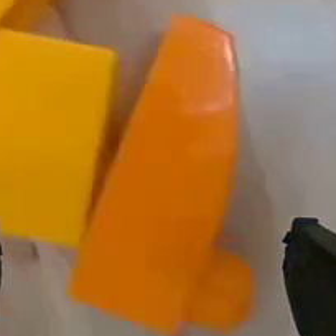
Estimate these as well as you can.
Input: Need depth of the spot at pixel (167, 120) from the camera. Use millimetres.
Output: 165 mm
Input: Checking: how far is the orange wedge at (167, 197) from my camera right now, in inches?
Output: 6.5 in
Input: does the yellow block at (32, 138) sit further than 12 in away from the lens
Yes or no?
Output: no
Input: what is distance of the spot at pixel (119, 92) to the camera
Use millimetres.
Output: 194 mm
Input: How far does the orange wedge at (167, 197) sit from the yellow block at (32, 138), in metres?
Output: 0.045 m
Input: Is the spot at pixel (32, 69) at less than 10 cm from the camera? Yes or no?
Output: no
